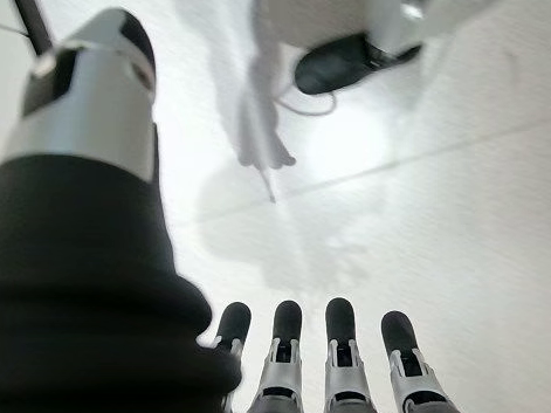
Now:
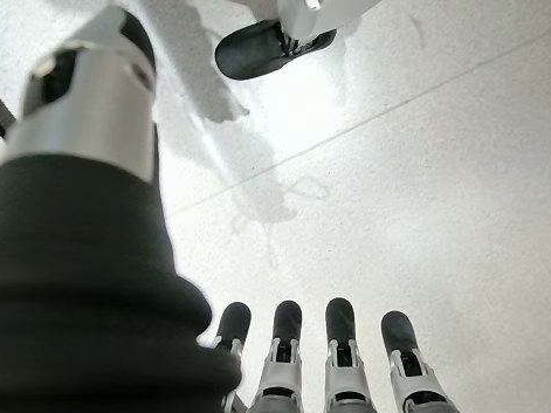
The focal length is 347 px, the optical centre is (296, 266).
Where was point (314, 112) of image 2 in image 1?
[380, 133]
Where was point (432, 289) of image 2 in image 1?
[478, 358]
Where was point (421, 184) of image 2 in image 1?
[486, 233]
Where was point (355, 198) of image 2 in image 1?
[407, 235]
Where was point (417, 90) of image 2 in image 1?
[499, 128]
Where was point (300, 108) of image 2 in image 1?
[366, 126]
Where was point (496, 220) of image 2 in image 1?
out of view
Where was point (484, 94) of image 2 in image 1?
out of view
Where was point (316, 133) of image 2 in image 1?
[378, 156]
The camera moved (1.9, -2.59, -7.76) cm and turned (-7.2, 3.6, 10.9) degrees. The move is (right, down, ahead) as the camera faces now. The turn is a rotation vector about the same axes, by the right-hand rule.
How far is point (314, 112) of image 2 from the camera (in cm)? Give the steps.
In image 1: (380, 133)
Lens distortion: small
Corrected for the turn = (380, 133) rotated by (7.2, -3.6, -10.9) degrees = (330, 70)
Parallax in y = 70 - 112 = -42 px
Pixels from centre = 70 - 266 = -196 px
Depth = (focal length * move down - pixels from centre * move ahead) / parallax = (347 * (-2.59) - (-196) * (-7.76)) / (-42) = (-898.73 - 1520.96) / (-42) = -2419.69 / (-42) = 57.6 cm
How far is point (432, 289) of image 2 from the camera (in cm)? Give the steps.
In image 1: (478, 358)
Lens distortion: small
Corrected for the turn = (478, 358) rotated by (7.2, -3.6, -10.9) degrees = (457, 279)
Parallax in x = 457 - 432 = 25 px
Pixels from centre = 457 - 296 = 161 px
Depth = (focal length * move right - pixels from centre * move ahead) / parallax = (347 * 1.9 - 161 * (-7.76)) / 25 = (659.3 - (-1249.36)) / 25 = 1908.66 / 25 = 76.3 cm
